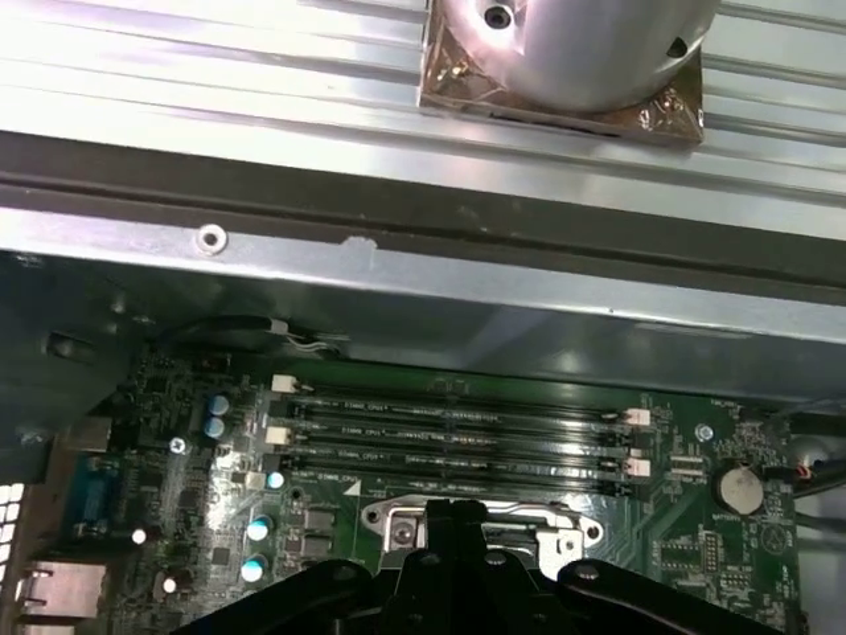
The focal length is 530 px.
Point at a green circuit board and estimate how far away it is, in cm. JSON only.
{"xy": [362, 435], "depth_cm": 22.1}
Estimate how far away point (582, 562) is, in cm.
11.2
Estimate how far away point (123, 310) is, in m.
0.159
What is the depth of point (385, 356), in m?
0.216
